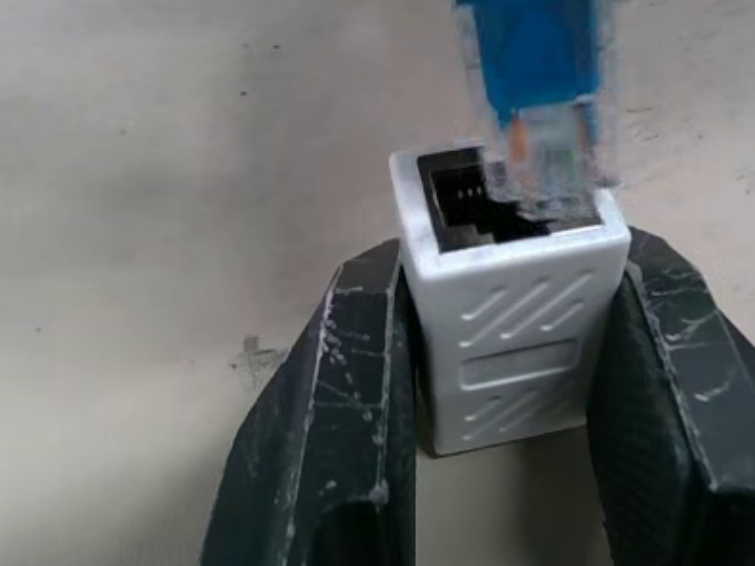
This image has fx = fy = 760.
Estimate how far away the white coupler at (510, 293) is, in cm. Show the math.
Real span ≈ 2.0 cm
Endpoints: (413, 305), (620, 281)
Span in the image = √((620 - 413)² + (305 - 281)²) = 208 px
Depth = focal length × real span / span in the image = 760 × 2.0 / 208 = 7.3 cm
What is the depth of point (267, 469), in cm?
6.2
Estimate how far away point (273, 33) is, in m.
0.13
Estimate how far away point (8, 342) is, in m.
0.10
